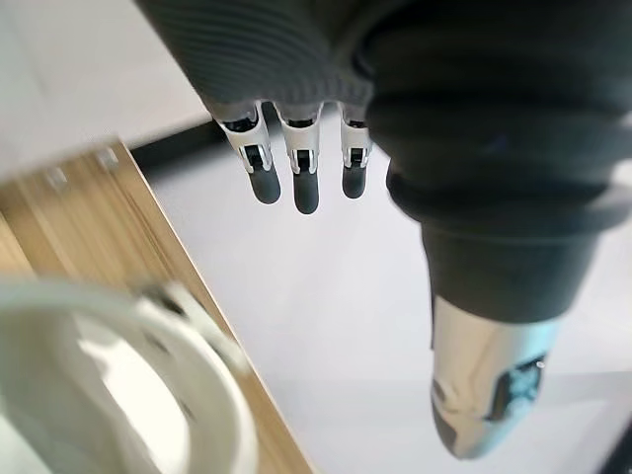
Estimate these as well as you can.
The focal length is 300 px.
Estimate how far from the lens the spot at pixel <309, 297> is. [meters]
Estimated at 0.189m.
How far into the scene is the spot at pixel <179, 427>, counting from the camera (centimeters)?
That's 11.3cm.
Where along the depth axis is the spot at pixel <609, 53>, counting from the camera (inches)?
About 1.2in.
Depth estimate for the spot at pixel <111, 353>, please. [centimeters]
The spot at pixel <111, 353> sits about 10.6cm away.
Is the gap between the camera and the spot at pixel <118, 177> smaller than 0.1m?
no
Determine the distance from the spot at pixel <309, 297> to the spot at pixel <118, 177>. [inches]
Close to 4.7in.
